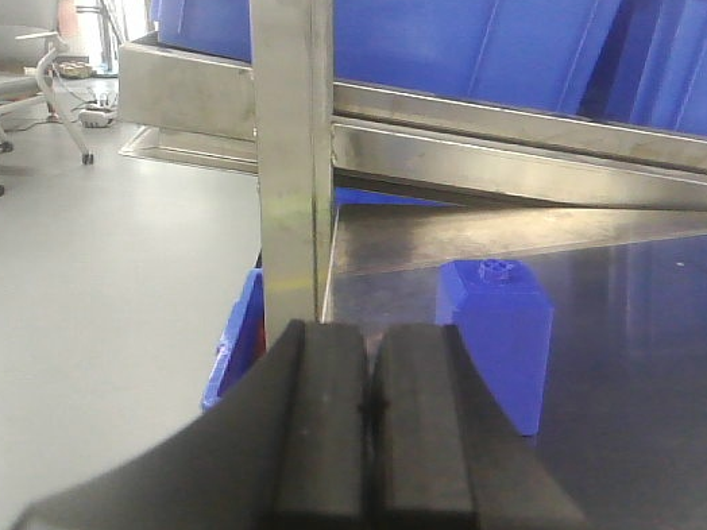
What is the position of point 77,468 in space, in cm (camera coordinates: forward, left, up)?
(133.4, 53.0, -38.9)

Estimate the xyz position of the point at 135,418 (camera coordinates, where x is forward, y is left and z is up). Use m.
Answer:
(1.451, 0.459, -0.322)

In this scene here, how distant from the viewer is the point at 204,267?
203.6 cm

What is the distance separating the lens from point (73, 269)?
1.997 meters

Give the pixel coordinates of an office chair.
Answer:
(14, 46)

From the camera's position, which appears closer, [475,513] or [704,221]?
[475,513]

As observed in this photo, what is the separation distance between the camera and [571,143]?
1.998 feet

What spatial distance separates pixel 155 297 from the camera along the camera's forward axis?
6.114ft

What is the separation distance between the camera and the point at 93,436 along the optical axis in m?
1.403

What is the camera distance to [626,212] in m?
0.604

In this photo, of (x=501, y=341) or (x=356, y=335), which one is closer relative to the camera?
(x=356, y=335)

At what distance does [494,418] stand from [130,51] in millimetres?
585

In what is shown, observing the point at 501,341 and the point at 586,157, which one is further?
the point at 586,157

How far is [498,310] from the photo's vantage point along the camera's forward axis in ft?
0.951

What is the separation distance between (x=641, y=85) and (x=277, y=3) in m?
0.380

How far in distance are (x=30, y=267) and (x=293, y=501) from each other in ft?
7.055

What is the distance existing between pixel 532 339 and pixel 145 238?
206.1 centimetres

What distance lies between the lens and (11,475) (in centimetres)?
131.3
